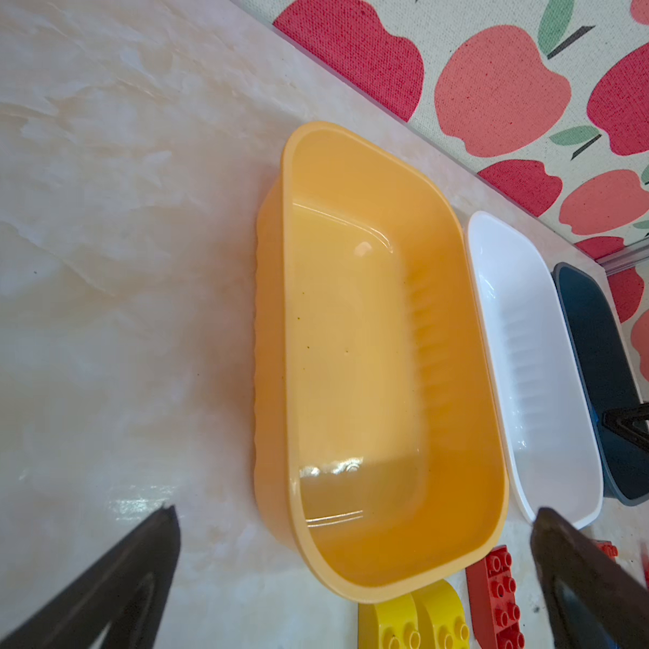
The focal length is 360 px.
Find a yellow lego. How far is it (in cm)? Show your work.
Position in the image: (388, 623)
Opposite edges: (358, 621), (417, 621)
Span in the image = 417 - 358 = 59 px
True span ≈ 3.6 cm
Distance from the camera = focal length * true span / span in the image = 360 * 3.6 / 59 = 22.0 cm
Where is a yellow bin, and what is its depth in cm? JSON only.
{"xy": [381, 490], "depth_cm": 24.9}
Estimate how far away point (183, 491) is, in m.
0.18
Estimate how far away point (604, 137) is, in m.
0.52
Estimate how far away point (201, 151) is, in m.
0.24
